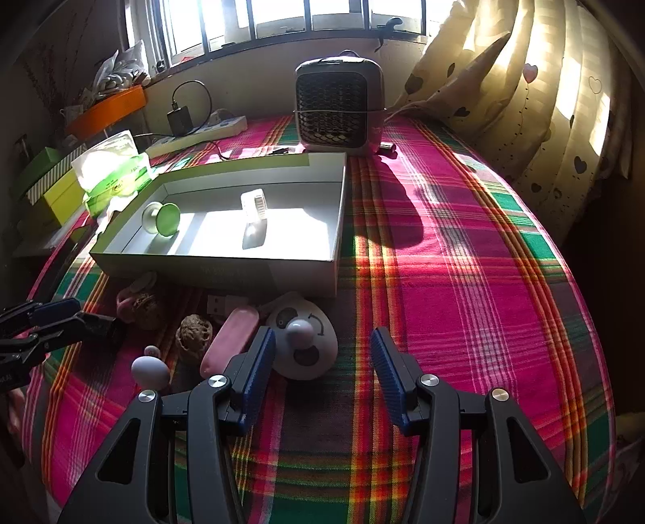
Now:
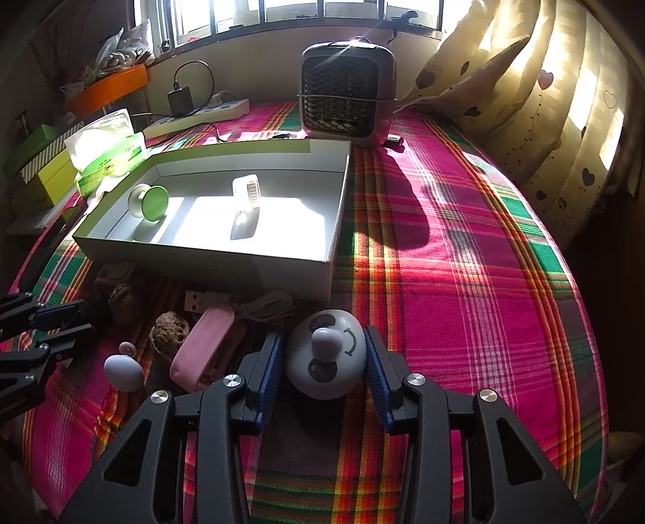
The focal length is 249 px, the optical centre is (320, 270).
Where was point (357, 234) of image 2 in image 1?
[357, 237]
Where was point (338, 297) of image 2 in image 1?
[343, 293]
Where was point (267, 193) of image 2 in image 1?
[273, 205]
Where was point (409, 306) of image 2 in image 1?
[408, 297]
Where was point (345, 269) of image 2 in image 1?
[348, 269]
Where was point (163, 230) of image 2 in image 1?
[177, 243]
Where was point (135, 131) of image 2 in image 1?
[139, 152]
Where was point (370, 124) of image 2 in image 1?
[363, 134]
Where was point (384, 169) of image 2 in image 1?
[379, 176]
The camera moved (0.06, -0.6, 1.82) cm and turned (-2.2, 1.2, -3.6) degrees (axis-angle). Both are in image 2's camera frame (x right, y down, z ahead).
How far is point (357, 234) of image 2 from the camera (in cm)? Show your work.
Match in image 1: (357, 237)
Lens distortion: small
With the camera's turn undone = (357, 237) rotated by (2.2, -1.2, 3.6) degrees = (354, 230)
Shift in y = 230 − 234 = -4 px, too small to triangulate
Depth ≈ 17.6 cm
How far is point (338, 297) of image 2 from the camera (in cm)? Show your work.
Match in image 1: (343, 293)
Lens distortion: small
With the camera's turn undone = (343, 293) rotated by (2.2, -1.2, 3.6) degrees = (337, 285)
Shift in y = 285 − 297 = -12 px
Pixels from centre = 285 − 270 = 15 px
Depth = (focal length × move down − pixels from centre × move ahead) / shift = (249 × (-0.6) − 15 × 1.82) / (-12) = (-149.4 − 27.3) / (-12) = -176.7 / (-12) = 14.7 cm
